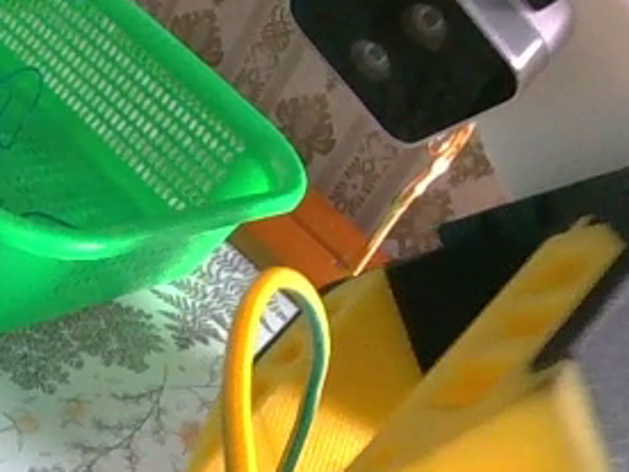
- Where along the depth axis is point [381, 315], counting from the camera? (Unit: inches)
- Its depth is about 7 inches.
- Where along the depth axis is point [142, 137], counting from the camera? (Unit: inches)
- Its depth is about 24 inches.
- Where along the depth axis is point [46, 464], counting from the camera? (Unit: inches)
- Its depth is about 16 inches.
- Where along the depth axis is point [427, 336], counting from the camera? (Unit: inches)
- Its depth is about 7 inches.
